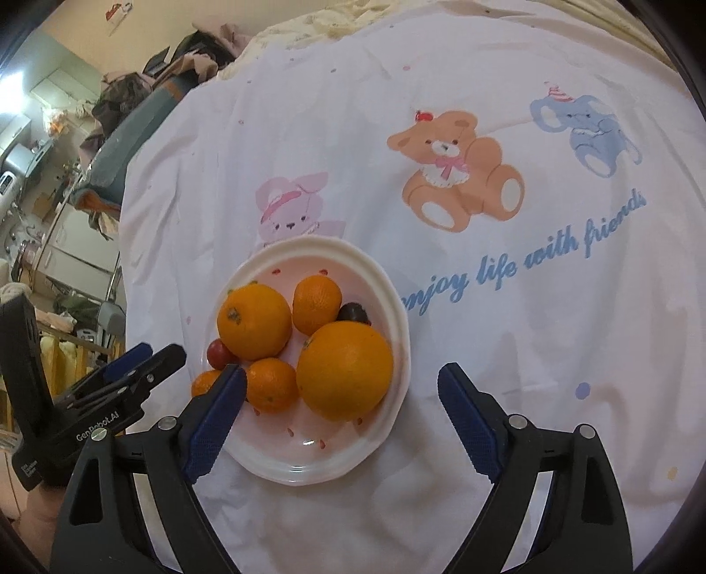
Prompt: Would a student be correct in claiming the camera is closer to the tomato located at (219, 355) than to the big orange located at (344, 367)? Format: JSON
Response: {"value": "no"}

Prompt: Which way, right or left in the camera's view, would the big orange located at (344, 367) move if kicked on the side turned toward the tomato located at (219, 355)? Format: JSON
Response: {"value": "right"}

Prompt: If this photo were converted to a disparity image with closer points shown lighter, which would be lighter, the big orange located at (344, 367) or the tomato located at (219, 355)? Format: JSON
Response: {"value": "the big orange"}

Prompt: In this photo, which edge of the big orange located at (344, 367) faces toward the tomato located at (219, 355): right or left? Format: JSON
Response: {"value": "left"}

